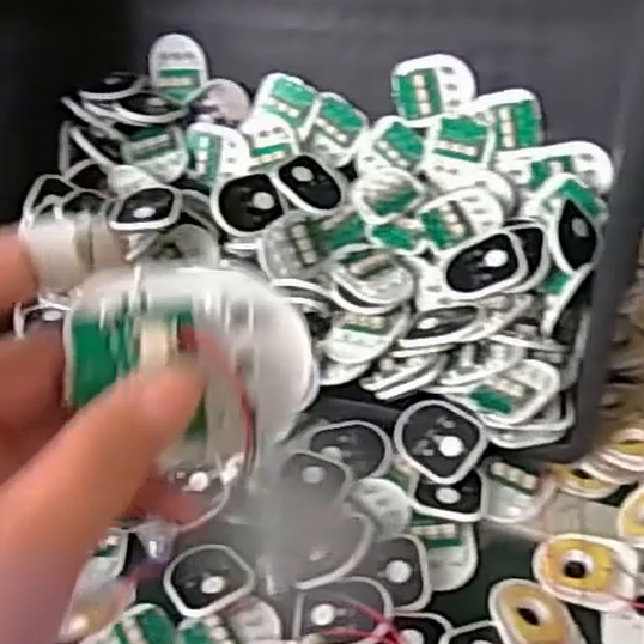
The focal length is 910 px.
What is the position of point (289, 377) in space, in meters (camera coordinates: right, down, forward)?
(-0.008, 0.014, 0.223)

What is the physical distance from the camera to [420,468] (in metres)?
0.61

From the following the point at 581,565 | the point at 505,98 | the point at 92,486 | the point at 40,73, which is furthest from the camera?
the point at 40,73

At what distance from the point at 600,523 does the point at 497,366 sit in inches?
4.60

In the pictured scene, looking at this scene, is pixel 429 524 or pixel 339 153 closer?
pixel 429 524

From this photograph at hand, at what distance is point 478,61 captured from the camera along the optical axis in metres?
0.67

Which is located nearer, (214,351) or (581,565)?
(214,351)

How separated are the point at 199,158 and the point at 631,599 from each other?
0.44 meters

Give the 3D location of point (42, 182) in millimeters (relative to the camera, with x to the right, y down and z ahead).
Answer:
(-214, -107, 689)

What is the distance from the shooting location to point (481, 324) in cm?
60.7

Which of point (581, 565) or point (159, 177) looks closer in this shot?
point (581, 565)

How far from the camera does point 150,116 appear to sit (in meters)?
0.73

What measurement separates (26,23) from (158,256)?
0.787ft

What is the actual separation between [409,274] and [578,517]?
0.20 meters

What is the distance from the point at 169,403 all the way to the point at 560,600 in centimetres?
40.7

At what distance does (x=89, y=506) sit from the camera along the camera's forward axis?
189mm

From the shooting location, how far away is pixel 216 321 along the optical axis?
213 mm

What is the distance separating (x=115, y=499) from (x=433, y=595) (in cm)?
38.6

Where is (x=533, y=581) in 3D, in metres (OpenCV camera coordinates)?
(0.129, 0.158, 0.557)

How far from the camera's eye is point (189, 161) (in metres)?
0.72

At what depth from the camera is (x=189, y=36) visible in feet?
2.42

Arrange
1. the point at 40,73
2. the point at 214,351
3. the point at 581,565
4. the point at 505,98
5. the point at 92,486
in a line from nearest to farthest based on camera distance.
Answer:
1. the point at 92,486
2. the point at 214,351
3. the point at 581,565
4. the point at 505,98
5. the point at 40,73

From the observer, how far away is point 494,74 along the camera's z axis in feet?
2.20
